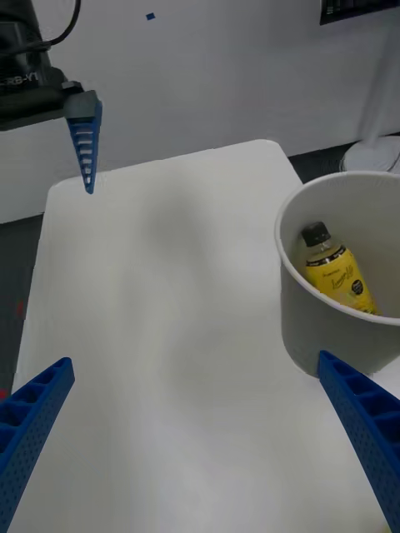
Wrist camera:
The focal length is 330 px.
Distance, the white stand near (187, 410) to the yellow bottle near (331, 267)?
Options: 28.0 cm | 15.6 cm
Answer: 28.0 cm
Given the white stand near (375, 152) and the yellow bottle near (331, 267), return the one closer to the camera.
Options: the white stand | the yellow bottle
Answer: the yellow bottle
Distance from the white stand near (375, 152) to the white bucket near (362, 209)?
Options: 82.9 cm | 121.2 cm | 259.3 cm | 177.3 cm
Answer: 177.3 cm
